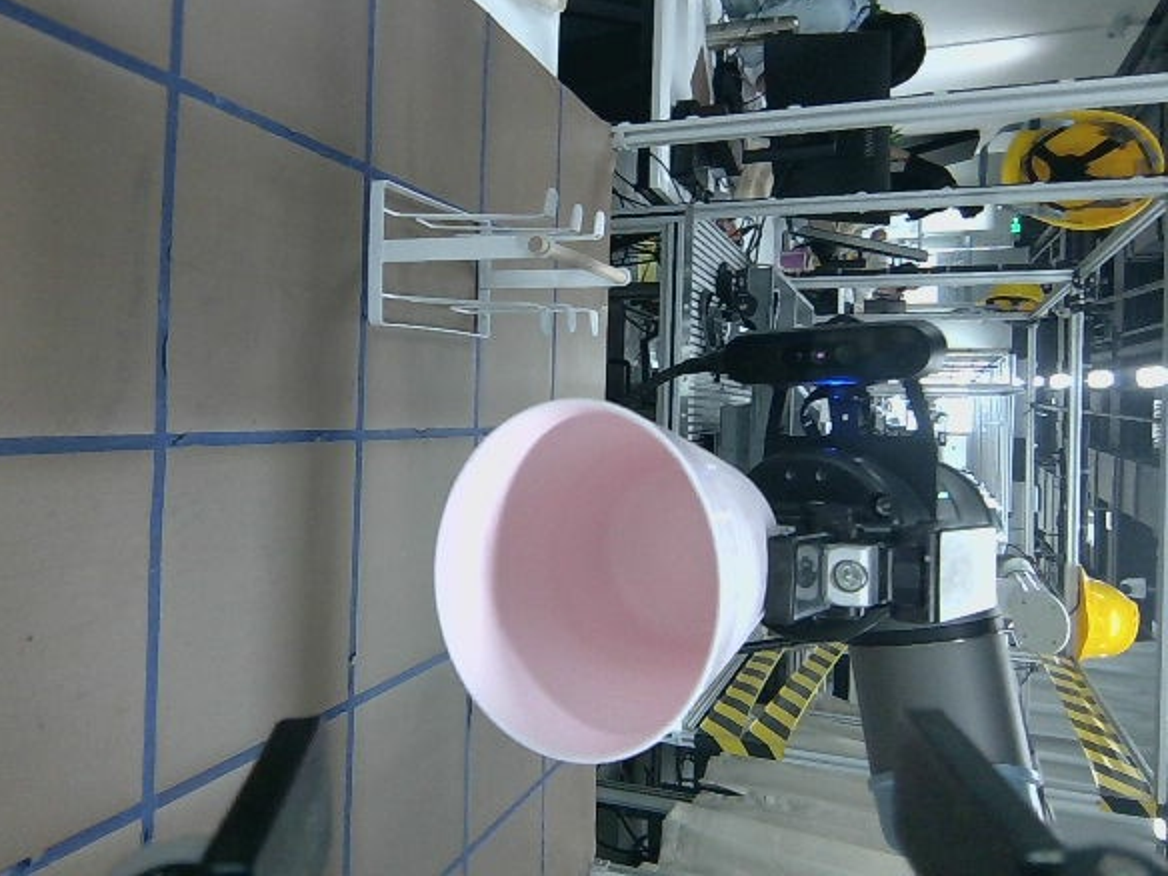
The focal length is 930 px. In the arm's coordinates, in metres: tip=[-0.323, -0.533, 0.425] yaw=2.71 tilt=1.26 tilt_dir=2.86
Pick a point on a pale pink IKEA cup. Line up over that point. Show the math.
Pale pink IKEA cup: pixel (601, 555)
Going straight down, the gripper lands: left of the picture
Gap right in the picture ≈ 0.189 m
Gap up in the picture ≈ 0.004 m
Picture right, in the arm's axes = (cos(yaw), sin(yaw)) = (cos(2.71), sin(2.71)) = (-0.908, 0.418)
Picture up, in the arm's axes = (-sin(yaw), cos(yaw)) = (-0.418, -0.908)
Move = gap right × picture right + gap up × picture up = 0.189 × (-0.908, 0.418) + 0.004 × (-0.418, -0.908) = (-0.173, 0.075) m
Goal = tip + move = (-0.323, -0.533) + (-0.173, 0.075) = (-0.496, -0.458) m
Length of the move = √((-0.173)² + 0.075²) = 0.189 m
Lined up before the move (within 0.02 m)? 0.189 ≥ 0.02, so no
